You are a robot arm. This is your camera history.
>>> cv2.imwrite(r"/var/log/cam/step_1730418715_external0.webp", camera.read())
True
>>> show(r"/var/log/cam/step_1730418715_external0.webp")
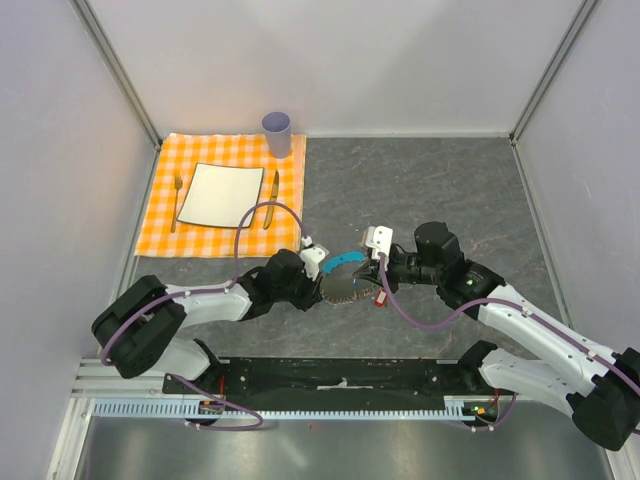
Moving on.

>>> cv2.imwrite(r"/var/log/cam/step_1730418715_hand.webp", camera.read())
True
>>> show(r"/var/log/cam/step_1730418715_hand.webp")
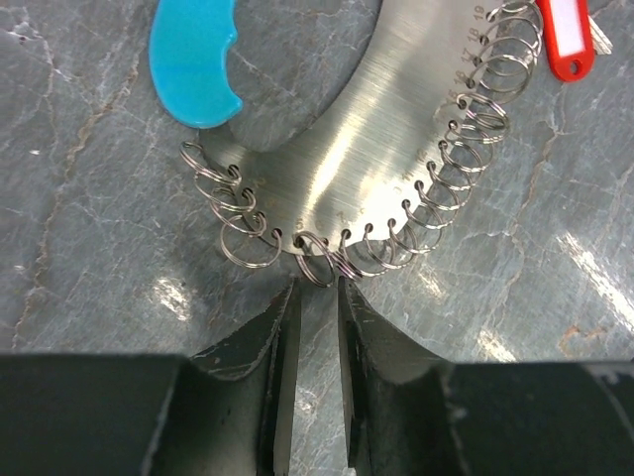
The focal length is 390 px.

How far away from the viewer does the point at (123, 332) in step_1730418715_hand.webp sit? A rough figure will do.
0.14 meters, roughly.

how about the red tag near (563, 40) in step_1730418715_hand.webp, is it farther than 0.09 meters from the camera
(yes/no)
Yes

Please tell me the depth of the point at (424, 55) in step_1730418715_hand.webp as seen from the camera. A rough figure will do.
0.16 meters.

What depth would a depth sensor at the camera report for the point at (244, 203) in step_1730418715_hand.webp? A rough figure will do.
Looks like 0.15 meters.

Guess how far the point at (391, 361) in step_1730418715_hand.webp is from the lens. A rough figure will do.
Estimated at 0.08 meters.

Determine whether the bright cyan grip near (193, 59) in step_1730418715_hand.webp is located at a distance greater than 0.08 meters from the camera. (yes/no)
Yes

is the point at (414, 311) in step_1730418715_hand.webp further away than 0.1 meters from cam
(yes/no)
Yes

